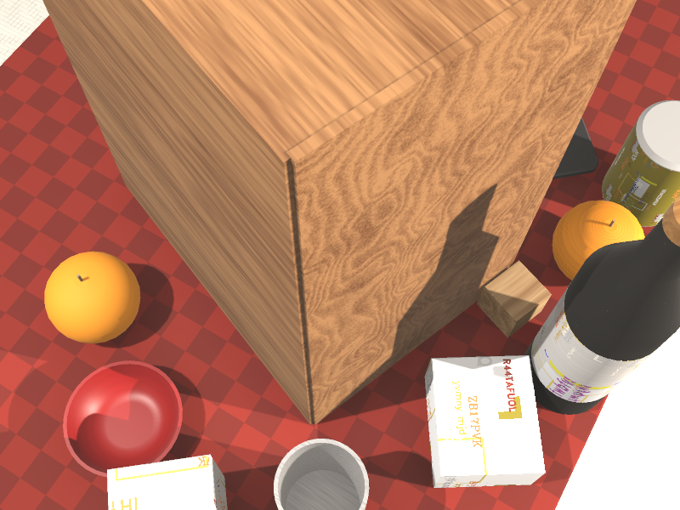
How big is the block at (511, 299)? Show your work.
Real span ≈ 5.5 cm
Endpoints: (490, 319), (535, 278)
Span in the image = √((535 - 490)² + (319 - 278)²) = 61 px
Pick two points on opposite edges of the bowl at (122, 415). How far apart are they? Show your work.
Real span ≈ 9.8 cm
Endpoints: (63, 432), (180, 399)
Span in the image = √((180 - 63)² + (432 - 399)²) = 122 px
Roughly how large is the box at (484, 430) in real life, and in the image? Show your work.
Real span ≈ 10.4 cm
Endpoints: (479, 357), (489, 485)
Span in the image = √((489 - 479)² + (485 - 357)²) = 128 px
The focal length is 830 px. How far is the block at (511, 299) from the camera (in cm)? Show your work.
Distance = focal length · real span / span in the image = 830 · 5.5 / 61 = 74.8 cm
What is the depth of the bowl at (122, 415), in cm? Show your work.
Distance = focal length · real span / span in the image = 830 · 9.8 / 122 = 66.7 cm
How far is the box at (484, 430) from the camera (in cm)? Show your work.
Distance = focal length · real span / span in the image = 830 · 10.4 / 128 = 67.4 cm
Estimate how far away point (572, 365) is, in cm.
62.5
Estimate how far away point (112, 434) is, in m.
0.706
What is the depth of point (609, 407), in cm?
146.7
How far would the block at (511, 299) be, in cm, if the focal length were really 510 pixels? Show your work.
Distance = focal length · real span / span in the image = 510 · 5.5 / 61 = 46.0 cm
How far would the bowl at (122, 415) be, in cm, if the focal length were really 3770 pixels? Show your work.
Distance = focal length · real span / span in the image = 3770 · 9.8 / 122 = 302.8 cm
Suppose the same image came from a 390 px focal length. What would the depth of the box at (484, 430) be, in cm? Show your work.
Distance = focal length · real span / span in the image = 390 · 10.4 / 128 = 31.7 cm
